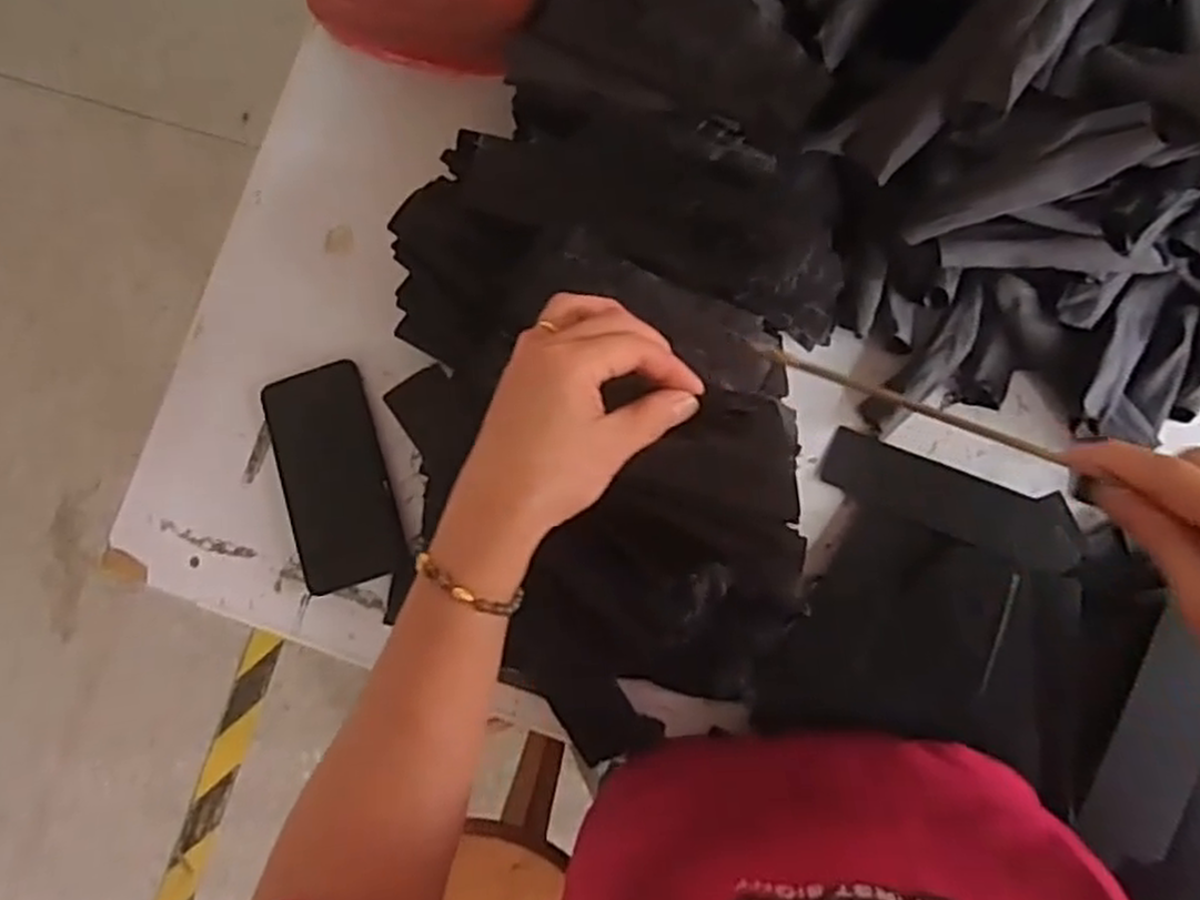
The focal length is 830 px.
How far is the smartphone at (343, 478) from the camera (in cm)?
63.8
